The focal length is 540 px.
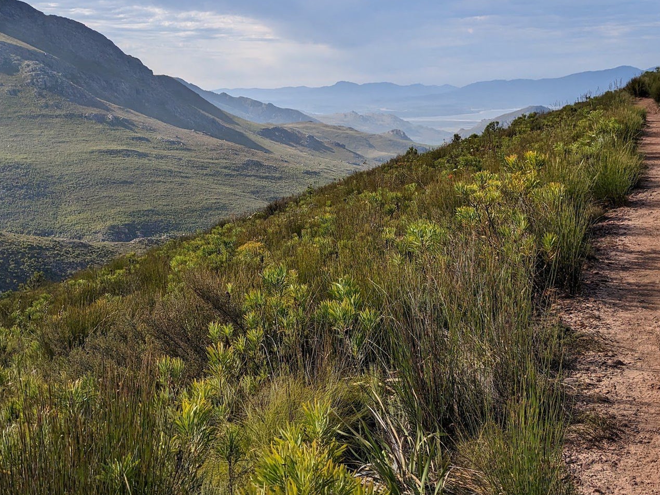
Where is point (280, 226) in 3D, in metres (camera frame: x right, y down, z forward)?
(-1.01, -0.46, 11.34)

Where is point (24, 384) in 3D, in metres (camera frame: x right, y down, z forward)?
(-1.47, 0.65, 2.71)

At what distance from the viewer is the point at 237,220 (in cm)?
1870

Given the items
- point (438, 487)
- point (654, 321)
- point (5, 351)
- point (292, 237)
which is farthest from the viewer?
point (292, 237)

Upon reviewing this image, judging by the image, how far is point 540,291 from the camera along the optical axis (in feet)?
14.4

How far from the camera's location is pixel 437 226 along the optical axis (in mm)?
4818

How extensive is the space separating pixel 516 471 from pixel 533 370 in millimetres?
622

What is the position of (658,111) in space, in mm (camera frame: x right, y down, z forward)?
(10430, -4302, 16344)

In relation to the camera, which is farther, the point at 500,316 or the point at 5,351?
the point at 5,351

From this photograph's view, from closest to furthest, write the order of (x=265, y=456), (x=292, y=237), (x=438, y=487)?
1. (x=265, y=456)
2. (x=438, y=487)
3. (x=292, y=237)

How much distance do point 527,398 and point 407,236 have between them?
2.17 meters

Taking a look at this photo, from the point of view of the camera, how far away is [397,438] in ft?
8.12

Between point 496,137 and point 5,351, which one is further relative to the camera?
point 496,137

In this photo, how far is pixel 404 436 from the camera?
2.52 m

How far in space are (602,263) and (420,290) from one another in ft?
8.70

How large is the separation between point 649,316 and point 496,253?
1.18m

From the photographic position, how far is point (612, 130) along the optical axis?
9.75 m

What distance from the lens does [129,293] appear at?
32.5 ft

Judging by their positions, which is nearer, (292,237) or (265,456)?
(265,456)

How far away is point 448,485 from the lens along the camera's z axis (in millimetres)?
2321

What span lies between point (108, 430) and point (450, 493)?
4.59 feet

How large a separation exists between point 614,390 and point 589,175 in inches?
182

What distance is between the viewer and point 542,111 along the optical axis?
90.5 feet
